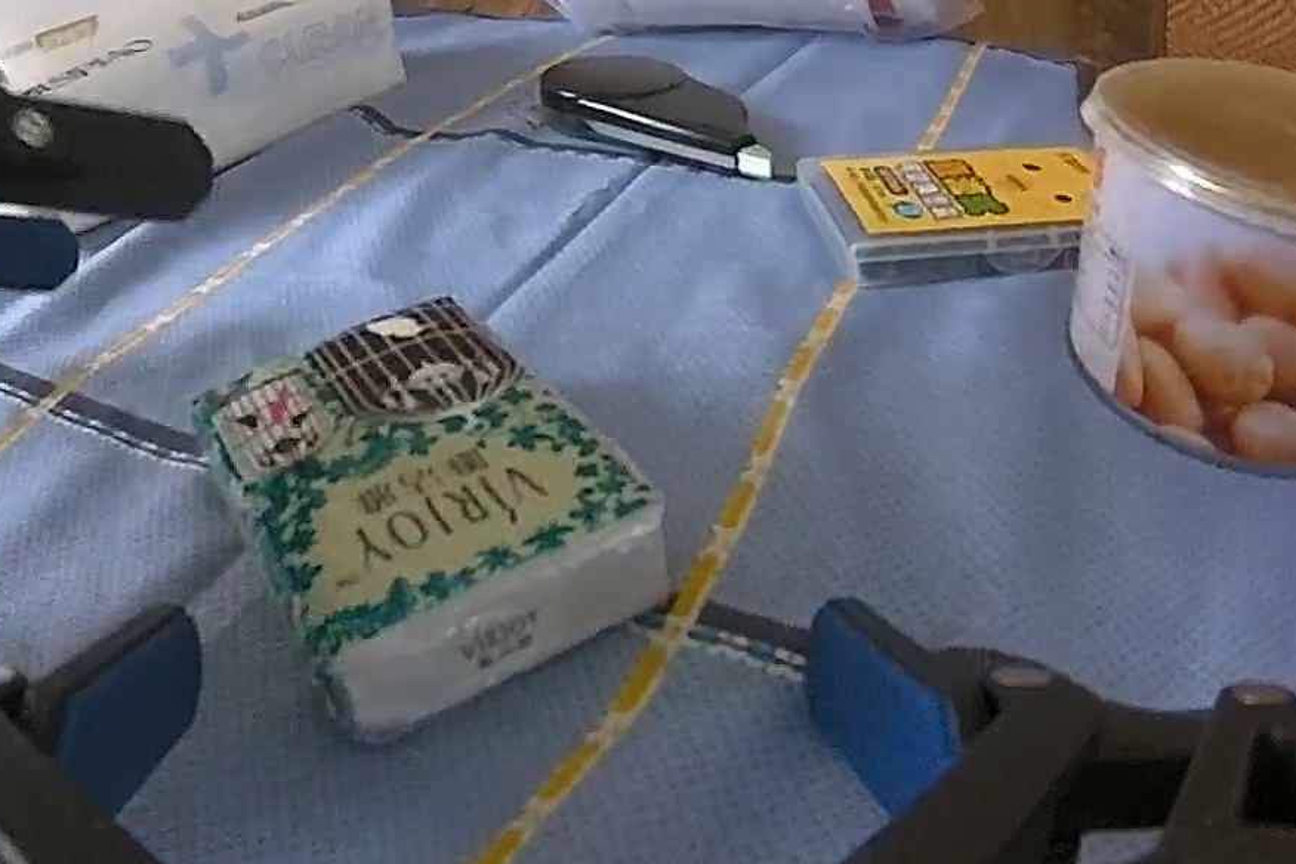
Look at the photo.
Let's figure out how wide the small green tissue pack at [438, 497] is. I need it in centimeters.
About 5.6 centimeters, judging by the image.
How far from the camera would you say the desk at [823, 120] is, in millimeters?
Maybe 341 millimeters.
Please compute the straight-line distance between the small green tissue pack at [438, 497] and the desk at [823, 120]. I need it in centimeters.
23.2 centimeters
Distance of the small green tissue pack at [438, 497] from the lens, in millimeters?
Its depth is about 165 millimeters.
